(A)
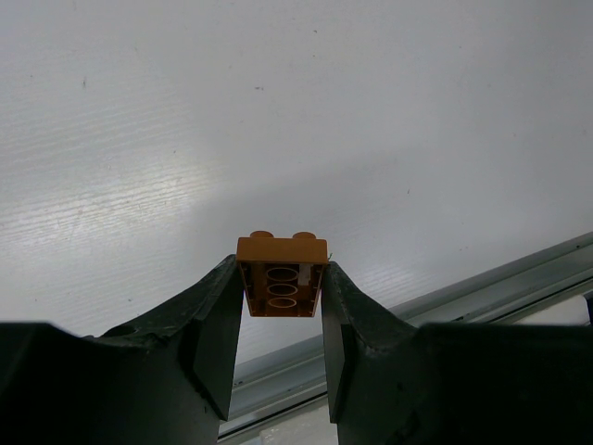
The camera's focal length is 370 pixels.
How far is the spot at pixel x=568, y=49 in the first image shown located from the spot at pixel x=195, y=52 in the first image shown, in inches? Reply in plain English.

A straight line from the spot at pixel x=568, y=49 in the first image shown to the spot at pixel x=195, y=52 in the first image shown would be 16.2 inches long.

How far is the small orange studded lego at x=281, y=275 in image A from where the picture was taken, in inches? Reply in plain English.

The distance between the lens and the small orange studded lego at x=281, y=275 in image A is 5.6 inches.

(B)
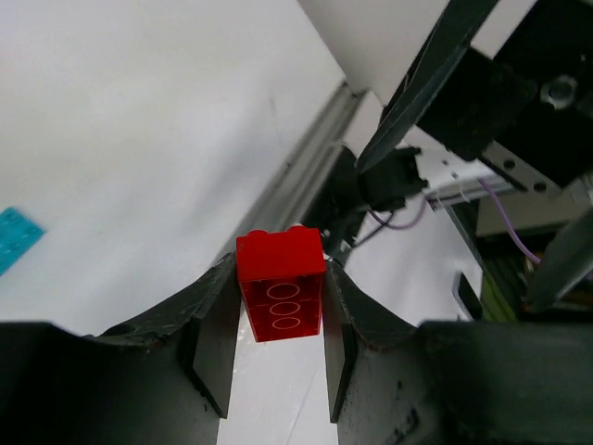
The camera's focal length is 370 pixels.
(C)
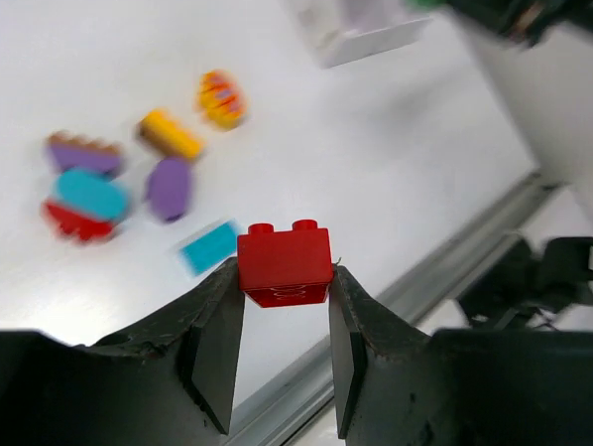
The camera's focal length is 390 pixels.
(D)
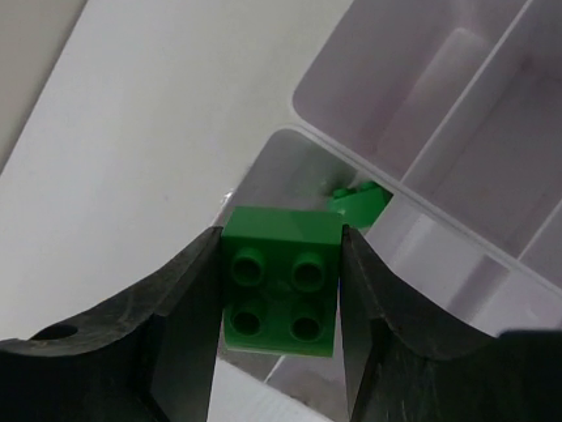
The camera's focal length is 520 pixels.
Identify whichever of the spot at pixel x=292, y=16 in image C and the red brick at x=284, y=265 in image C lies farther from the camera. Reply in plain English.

Between the spot at pixel x=292, y=16 in image C and the red brick at x=284, y=265 in image C, the more distant from the lens is the spot at pixel x=292, y=16 in image C.

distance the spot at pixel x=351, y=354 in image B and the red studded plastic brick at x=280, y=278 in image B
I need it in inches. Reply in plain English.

The distance separating the spot at pixel x=351, y=354 in image B and the red studded plastic brick at x=280, y=278 in image B is roughly 2.3 inches.

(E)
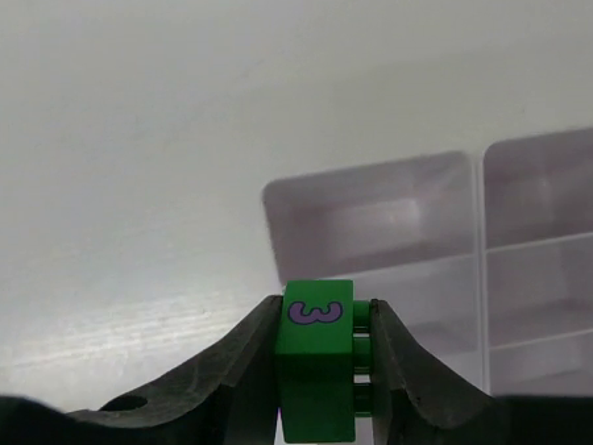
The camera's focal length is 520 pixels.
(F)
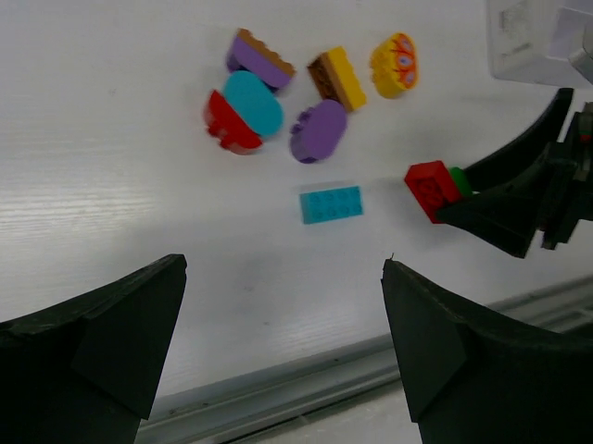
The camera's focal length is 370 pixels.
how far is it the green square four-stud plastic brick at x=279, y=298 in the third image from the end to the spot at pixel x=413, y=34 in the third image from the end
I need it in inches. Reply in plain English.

The spot at pixel x=413, y=34 in the third image from the end lies at a distance from the green square four-stud plastic brick at x=279, y=298 in the third image from the end of about 6.4 inches.

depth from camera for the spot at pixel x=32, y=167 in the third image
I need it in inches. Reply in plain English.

The spot at pixel x=32, y=167 in the third image sits 14.9 inches from the camera.

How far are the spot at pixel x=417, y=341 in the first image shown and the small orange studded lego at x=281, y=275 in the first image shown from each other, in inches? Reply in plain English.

As the crow flies, the spot at pixel x=417, y=341 in the first image shown to the small orange studded lego at x=281, y=275 in the first image shown is 4.2 inches.

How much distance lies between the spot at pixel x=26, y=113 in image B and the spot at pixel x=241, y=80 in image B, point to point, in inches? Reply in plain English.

The spot at pixel x=26, y=113 in image B and the spot at pixel x=241, y=80 in image B are 10.8 inches apart.

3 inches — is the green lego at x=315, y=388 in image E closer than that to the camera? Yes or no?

no

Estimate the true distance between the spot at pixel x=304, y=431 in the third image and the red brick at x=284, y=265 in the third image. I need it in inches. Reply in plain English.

Measured in 3D, the distance from the spot at pixel x=304, y=431 in the third image to the red brick at x=284, y=265 in the third image is 14.2 inches.

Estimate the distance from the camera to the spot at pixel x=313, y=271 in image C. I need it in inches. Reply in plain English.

In camera coordinates, the spot at pixel x=313, y=271 in image C has a depth of 5.2 inches.

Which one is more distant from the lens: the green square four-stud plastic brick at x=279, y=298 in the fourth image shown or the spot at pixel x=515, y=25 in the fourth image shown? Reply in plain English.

Ranking the green square four-stud plastic brick at x=279, y=298 in the fourth image shown and the spot at pixel x=515, y=25 in the fourth image shown by depth, the farther comes out as the spot at pixel x=515, y=25 in the fourth image shown.

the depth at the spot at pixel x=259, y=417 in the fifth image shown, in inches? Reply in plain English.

The spot at pixel x=259, y=417 in the fifth image shown lies at roughly 4.0 inches from the camera.

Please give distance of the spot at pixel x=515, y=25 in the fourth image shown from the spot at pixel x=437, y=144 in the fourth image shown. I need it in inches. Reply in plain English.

Measured point to point, the spot at pixel x=515, y=25 in the fourth image shown and the spot at pixel x=437, y=144 in the fourth image shown are 2.0 inches apart.

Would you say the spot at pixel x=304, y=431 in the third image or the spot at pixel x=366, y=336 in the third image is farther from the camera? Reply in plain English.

Seen from the camera, of the spot at pixel x=304, y=431 in the third image and the spot at pixel x=366, y=336 in the third image the further one is the spot at pixel x=304, y=431 in the third image.

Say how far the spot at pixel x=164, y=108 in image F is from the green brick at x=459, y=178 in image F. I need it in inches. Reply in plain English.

The direct distance between the spot at pixel x=164, y=108 in image F and the green brick at x=459, y=178 in image F works out to 11.0 inches.

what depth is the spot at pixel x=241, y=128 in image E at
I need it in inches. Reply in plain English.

The range from the camera to the spot at pixel x=241, y=128 in image E is 14.4 inches.

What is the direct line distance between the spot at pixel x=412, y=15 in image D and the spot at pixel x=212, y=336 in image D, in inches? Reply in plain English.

The estimated distance from the spot at pixel x=212, y=336 in image D to the spot at pixel x=412, y=15 in image D is 6.6 inches.

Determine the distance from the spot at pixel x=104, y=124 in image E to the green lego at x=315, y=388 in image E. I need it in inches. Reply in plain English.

distance from the spot at pixel x=104, y=124 in image E to the green lego at x=315, y=388 in image E is roughly 11.9 inches

